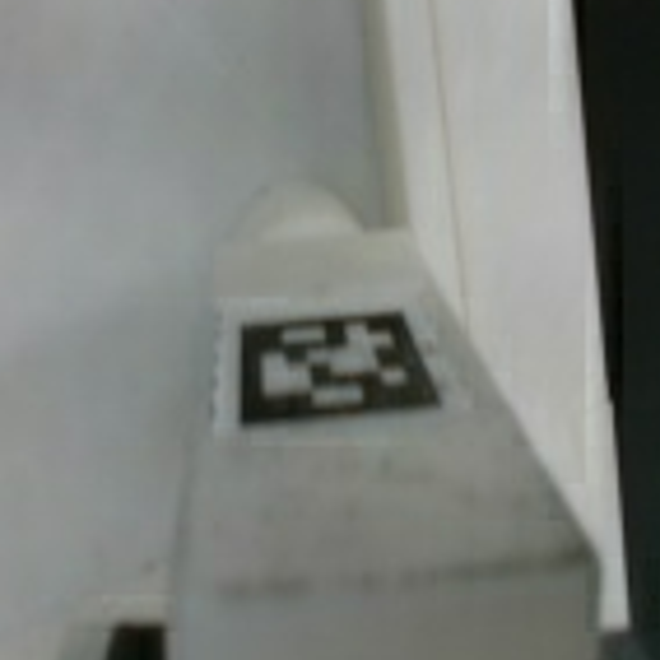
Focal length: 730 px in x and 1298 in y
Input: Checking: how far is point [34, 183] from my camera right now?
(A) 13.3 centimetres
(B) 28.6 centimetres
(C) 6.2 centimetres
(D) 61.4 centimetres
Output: A
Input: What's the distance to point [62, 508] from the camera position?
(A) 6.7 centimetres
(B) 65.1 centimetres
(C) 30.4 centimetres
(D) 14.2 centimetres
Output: D
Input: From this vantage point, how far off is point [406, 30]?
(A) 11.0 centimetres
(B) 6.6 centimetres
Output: A
